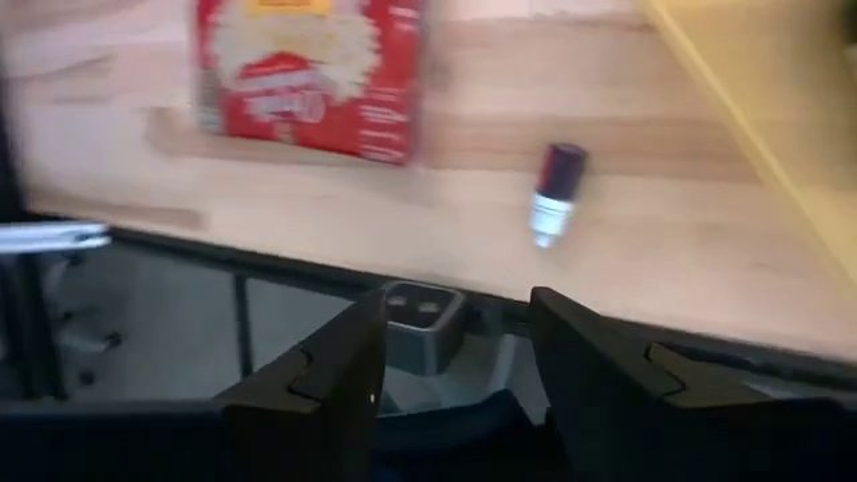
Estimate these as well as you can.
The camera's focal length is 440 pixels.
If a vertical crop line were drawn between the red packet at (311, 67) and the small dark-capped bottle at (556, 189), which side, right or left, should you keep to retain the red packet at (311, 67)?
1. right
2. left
2. left
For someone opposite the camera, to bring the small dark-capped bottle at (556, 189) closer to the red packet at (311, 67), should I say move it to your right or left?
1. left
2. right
2. right
